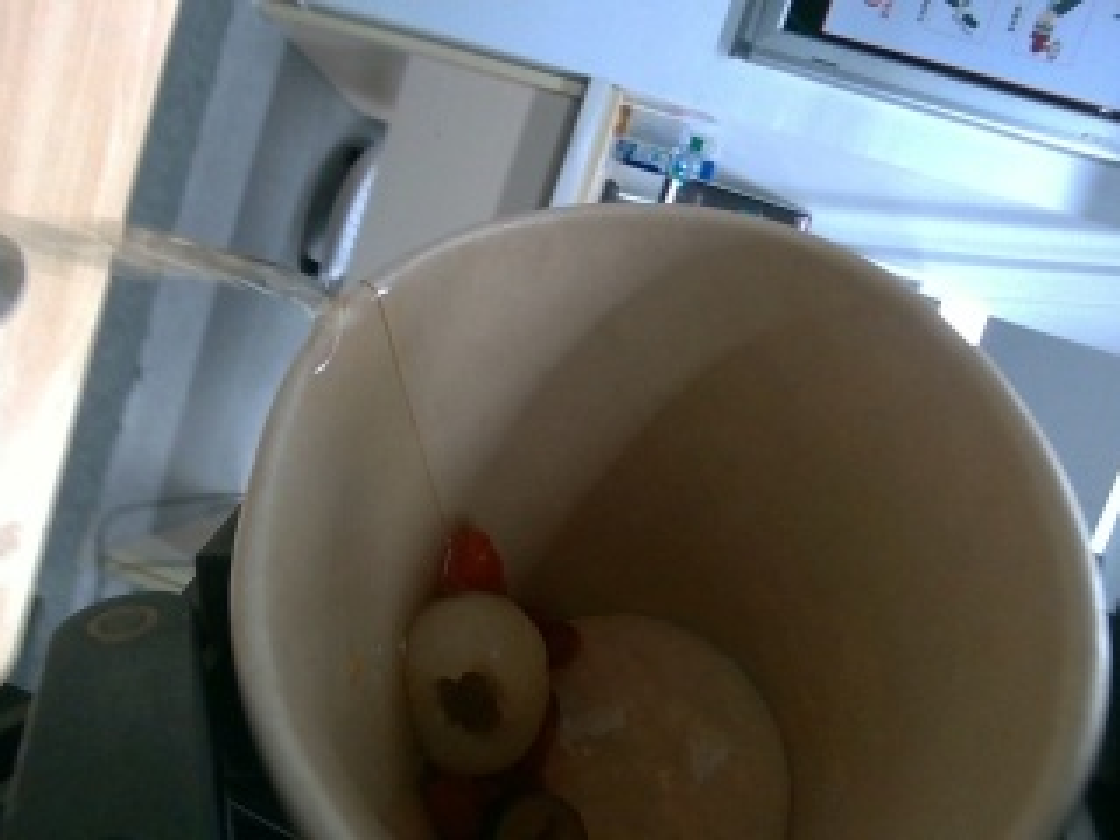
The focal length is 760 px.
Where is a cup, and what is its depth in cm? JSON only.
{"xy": [820, 435], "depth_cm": 9.7}
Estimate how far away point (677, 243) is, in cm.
9.4
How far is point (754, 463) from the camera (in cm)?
11.4
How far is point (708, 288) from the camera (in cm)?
9.7
